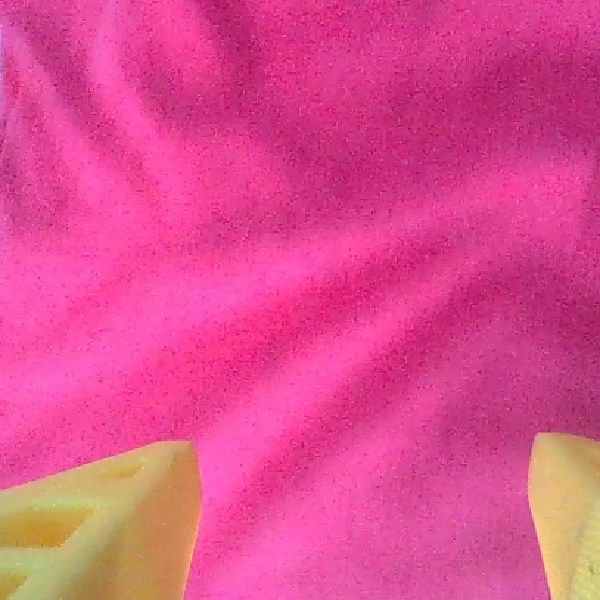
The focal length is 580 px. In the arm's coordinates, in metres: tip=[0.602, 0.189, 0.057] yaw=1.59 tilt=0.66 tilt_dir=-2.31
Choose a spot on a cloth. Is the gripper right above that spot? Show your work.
Cloth: at (378, 187)
Going straight down, the gripper lands at: (434, 415)
Error right in the picture ~ -0.011 m
Error up in the picture ~ 0.048 m
Picture right, in the arm's axes = (cos(yaw), sin(yaw)) = (cos(1.59), sin(1.59)) = (-0.019, 1.000)
Picture up, in the arm's axes = (-sin(yaw), cos(yaw)) = (-1.000, -0.019)
Move = error right * picture right + error up * picture up = -0.011 * (-0.019, 1.000) + 0.048 * (-1.000, -0.019) = (-0.048, -0.012) m
Target = tip + move = (0.602, 0.189) + (-0.048, -0.012) = (0.554, 0.177) m
Distance to move = sqrt((-0.048)**2 + (-0.012)**2) = 0.049 m
Lined up (within 0.02 m)? 0.049 >= 0.02, so no
